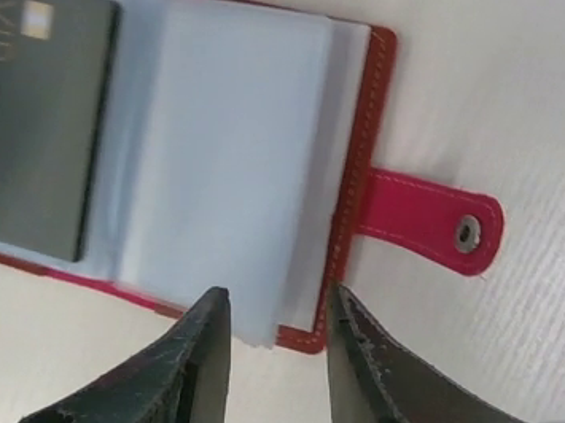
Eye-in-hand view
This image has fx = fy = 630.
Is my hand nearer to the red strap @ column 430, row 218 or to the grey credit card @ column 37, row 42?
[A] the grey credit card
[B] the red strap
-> B
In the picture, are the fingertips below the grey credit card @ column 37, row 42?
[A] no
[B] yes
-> B
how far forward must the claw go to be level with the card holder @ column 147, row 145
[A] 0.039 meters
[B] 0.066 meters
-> B
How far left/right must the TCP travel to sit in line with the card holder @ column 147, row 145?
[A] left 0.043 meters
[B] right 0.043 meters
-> A
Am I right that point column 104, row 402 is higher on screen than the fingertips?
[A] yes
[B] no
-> B
